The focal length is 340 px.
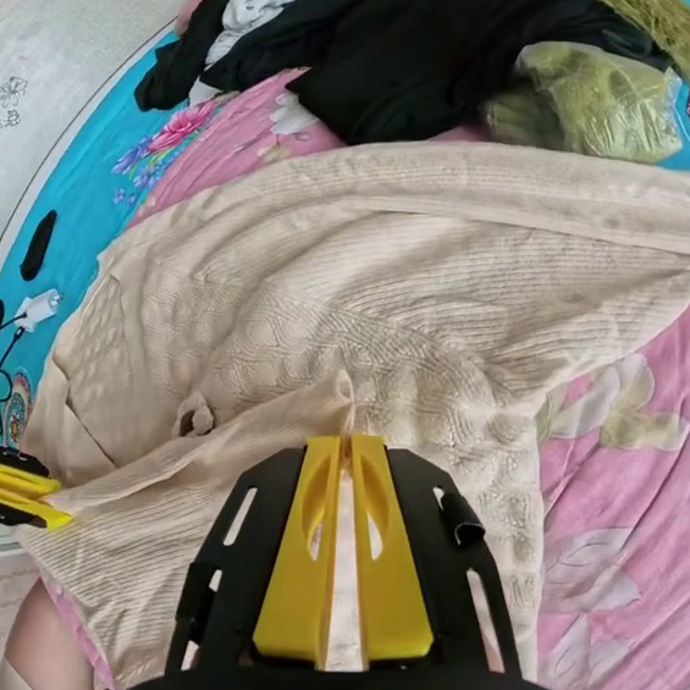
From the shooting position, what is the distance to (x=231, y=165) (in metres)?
0.36

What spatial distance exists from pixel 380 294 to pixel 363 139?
154 millimetres

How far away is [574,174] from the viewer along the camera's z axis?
21.6 centimetres

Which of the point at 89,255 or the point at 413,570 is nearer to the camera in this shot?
the point at 413,570

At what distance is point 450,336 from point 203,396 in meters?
0.18

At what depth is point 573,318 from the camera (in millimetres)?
187

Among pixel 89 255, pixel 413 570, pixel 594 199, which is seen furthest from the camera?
pixel 89 255

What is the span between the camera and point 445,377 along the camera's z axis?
7.75 inches

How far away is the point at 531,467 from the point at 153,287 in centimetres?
36.1

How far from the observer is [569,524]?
0.555ft

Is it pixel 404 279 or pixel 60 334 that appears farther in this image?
pixel 60 334

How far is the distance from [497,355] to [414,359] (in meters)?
0.05

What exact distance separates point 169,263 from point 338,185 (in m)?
0.18

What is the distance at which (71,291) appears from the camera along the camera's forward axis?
1.458 ft

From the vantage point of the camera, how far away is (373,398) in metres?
0.21

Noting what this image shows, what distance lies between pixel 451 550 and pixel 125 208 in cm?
56.7

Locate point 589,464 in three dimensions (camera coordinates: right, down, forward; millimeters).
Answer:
(156, 65, 173)

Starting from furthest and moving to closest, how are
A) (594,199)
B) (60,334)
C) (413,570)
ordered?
(60,334), (594,199), (413,570)

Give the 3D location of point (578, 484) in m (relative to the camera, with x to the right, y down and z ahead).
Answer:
(0.150, 0.078, 0.173)

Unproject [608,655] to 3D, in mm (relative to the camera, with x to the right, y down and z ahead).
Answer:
(197, 201, 127)

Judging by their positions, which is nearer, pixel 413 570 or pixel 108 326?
pixel 413 570

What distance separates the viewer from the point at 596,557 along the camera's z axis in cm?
15.6

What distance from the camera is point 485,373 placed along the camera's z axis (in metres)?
0.19
